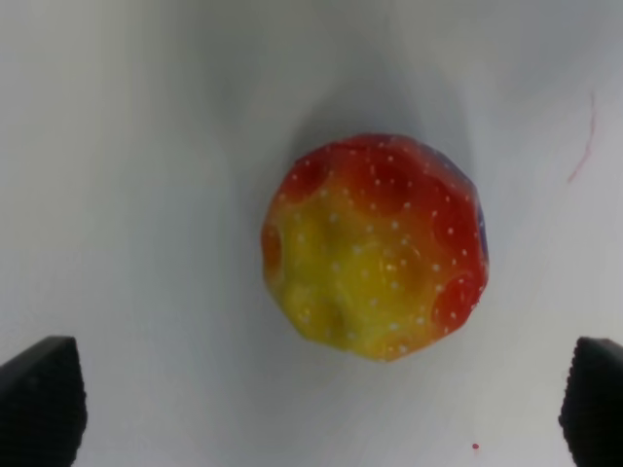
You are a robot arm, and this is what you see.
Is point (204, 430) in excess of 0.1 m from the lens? Yep
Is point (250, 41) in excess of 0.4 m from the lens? Nope
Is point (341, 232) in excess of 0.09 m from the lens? Yep
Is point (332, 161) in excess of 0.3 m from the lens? Nope
